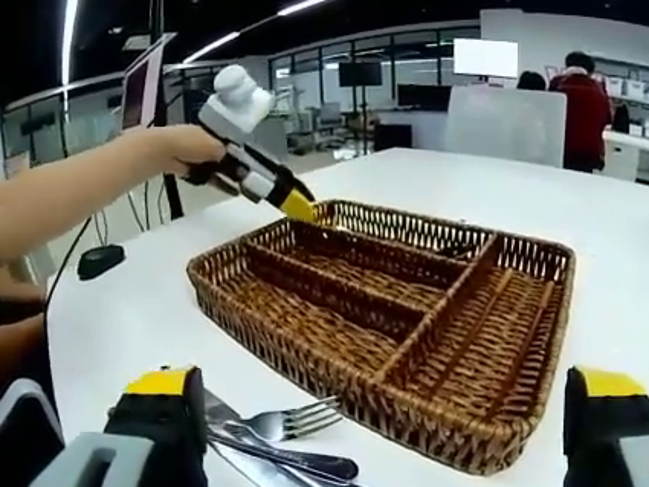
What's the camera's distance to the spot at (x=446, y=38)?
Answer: About 427.6 cm.
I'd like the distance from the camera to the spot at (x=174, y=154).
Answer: About 33.0 cm.
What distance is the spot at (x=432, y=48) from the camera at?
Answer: About 444.7 cm.
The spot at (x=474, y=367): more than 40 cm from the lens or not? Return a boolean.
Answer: False
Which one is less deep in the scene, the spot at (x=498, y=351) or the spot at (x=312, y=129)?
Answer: The spot at (x=498, y=351).
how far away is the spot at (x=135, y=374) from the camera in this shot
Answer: About 25.3 cm.
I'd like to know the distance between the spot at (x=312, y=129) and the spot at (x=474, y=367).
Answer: About 534.1 cm.
